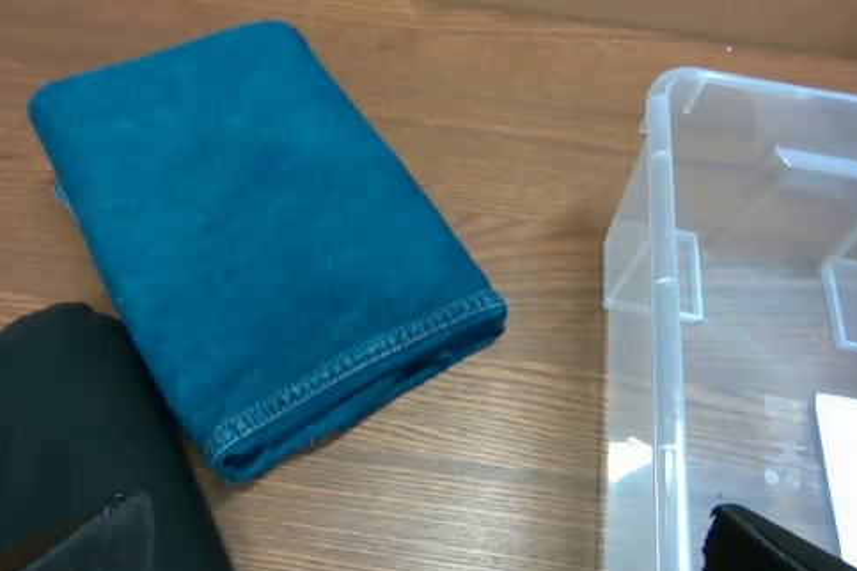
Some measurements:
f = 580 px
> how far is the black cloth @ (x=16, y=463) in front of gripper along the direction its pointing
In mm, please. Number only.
158
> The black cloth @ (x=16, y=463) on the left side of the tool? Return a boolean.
True
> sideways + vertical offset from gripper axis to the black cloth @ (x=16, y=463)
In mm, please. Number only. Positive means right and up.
-208, -121
